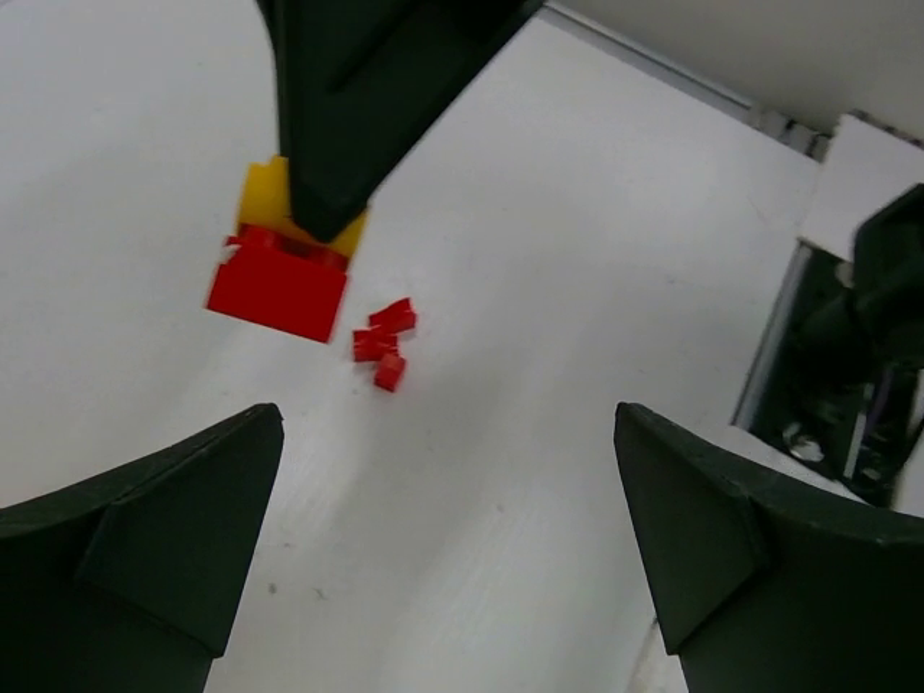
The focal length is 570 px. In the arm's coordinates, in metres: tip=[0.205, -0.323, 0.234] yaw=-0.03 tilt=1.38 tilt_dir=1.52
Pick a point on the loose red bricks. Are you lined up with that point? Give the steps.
Loose red bricks: at (383, 345)
Spot straight below the gripper: (412, 549)
Error right in the image ≈ -0.026 m
Error up in the image ≈ 0.131 m
Image right, in the arm's axes = (cos(yaw), sin(yaw)) = (cos(-0.03), sin(-0.03)) = (1.000, -0.030)
Image up, in the arm's axes = (-sin(yaw), cos(yaw)) = (0.030, 1.000)
Move = error right × image right + error up × image up = -0.026 × (1.000, -0.030) + 0.131 × (0.030, 1.000) = (-0.022, 0.132) m
Target = tip + move = (0.205, -0.323) + (-0.022, 0.132) = (0.183, -0.191) m
Distance to move = √((-0.022)² + 0.132²) = 0.134 m
Lined up (within 0.02 m)? 0.134 ≥ 0.02, so no
